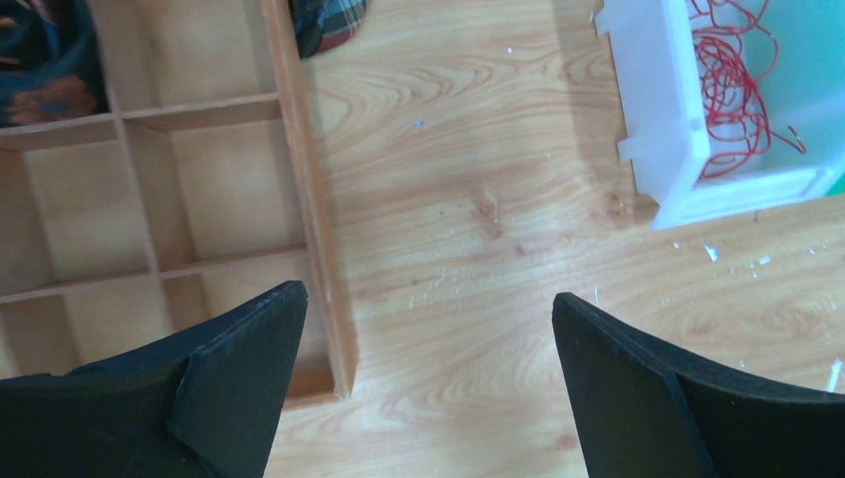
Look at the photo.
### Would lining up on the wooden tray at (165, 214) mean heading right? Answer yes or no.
No.

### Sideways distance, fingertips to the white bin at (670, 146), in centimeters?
Right by 13.9 cm.

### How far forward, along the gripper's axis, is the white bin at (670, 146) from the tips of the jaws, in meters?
0.125 m.

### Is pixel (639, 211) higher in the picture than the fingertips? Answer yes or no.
Yes.

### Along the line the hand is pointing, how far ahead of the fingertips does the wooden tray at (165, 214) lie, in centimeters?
8.5 cm.

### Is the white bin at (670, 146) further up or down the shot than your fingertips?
Up.

